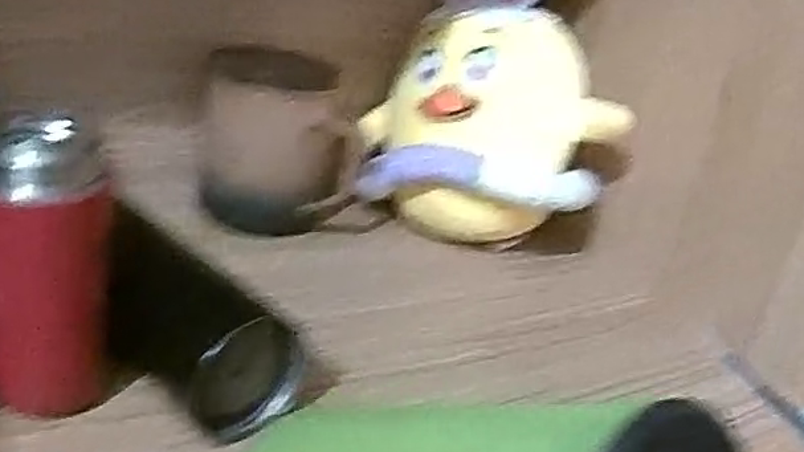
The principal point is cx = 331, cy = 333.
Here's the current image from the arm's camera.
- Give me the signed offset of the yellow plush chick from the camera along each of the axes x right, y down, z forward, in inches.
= (4.0, -4.6, 21.2)
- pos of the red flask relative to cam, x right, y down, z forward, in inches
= (-4.7, -0.6, 12.4)
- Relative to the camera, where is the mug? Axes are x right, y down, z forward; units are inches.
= (-1.9, -3.9, 20.8)
